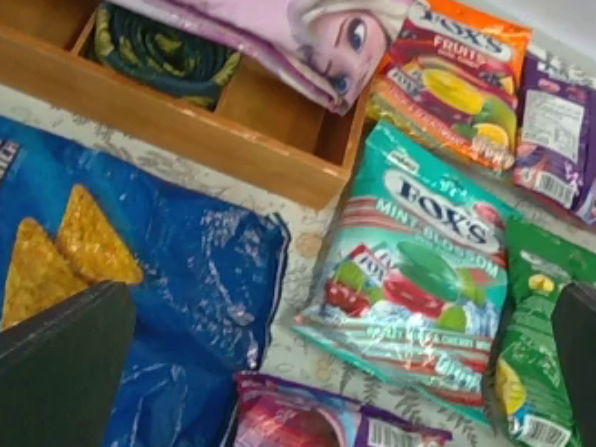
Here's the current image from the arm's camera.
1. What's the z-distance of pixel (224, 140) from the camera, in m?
Pixel (224, 140) sits about 0.428 metres away.
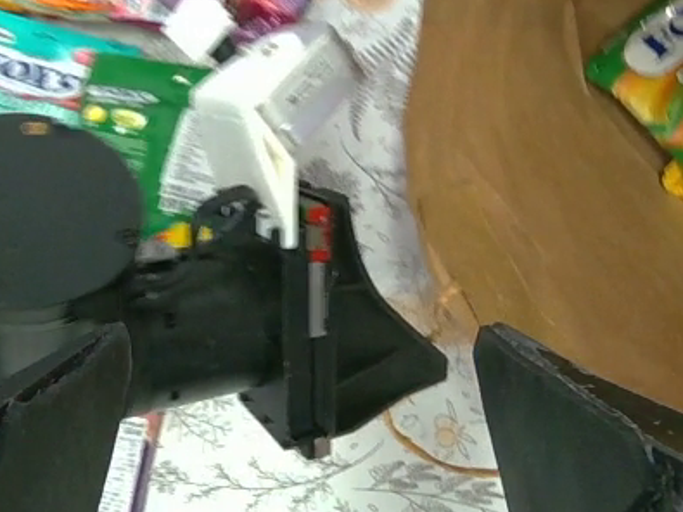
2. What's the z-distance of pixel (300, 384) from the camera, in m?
Pixel (300, 384) sits about 0.247 metres away.
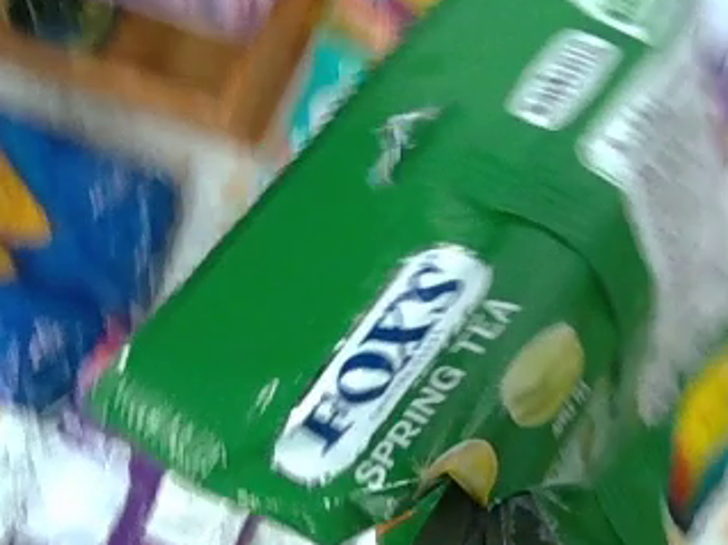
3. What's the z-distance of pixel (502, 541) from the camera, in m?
Pixel (502, 541) sits about 0.106 metres away.
